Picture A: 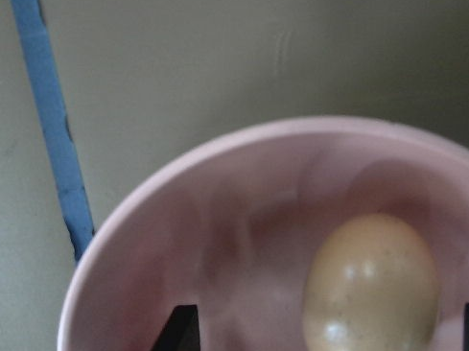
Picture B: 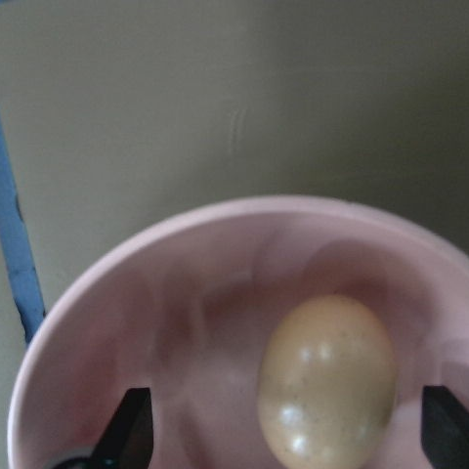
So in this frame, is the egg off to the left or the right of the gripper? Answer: right
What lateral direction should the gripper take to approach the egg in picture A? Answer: right
